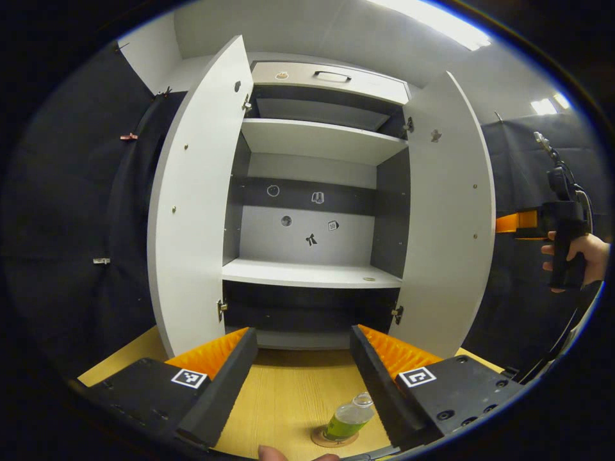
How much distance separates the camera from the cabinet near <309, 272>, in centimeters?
57.9 cm
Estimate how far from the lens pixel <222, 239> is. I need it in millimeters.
439 mm
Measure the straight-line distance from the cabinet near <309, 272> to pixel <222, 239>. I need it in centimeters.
27.1 cm
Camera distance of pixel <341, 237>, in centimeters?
75.6 cm
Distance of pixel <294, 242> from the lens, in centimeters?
73.6 cm
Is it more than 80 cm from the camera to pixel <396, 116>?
No
